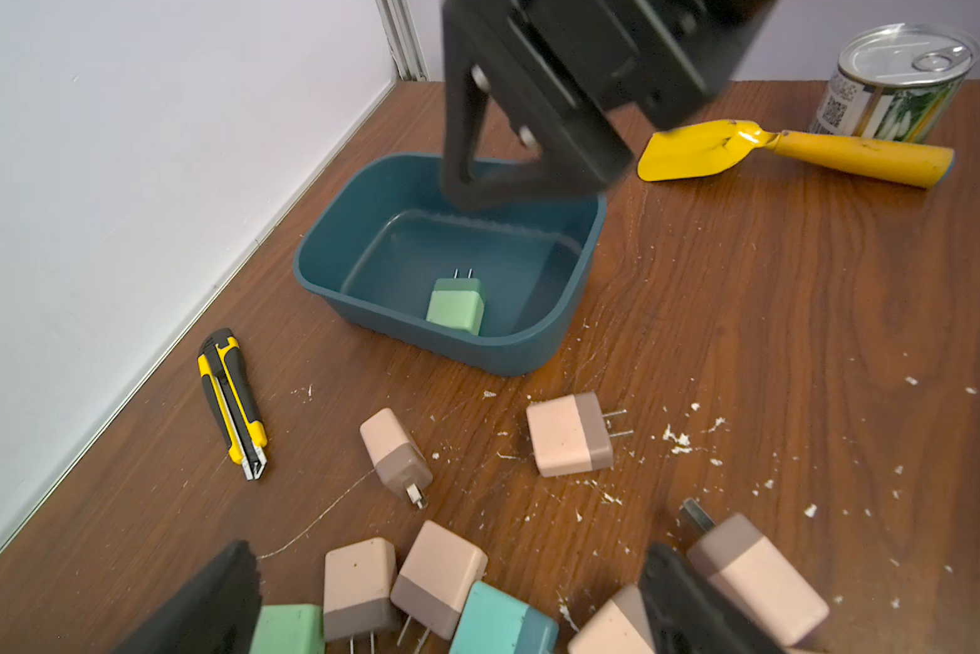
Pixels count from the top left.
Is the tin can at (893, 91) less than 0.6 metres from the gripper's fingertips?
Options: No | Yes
Yes
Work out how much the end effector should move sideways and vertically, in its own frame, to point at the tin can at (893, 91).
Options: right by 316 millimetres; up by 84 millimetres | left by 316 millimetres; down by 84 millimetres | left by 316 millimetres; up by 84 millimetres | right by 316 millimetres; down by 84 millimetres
right by 316 millimetres; up by 84 millimetres
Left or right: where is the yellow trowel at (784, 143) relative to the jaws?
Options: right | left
right
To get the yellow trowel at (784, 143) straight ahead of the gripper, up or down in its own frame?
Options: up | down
up
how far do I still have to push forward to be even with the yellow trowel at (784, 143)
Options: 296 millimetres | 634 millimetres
296 millimetres
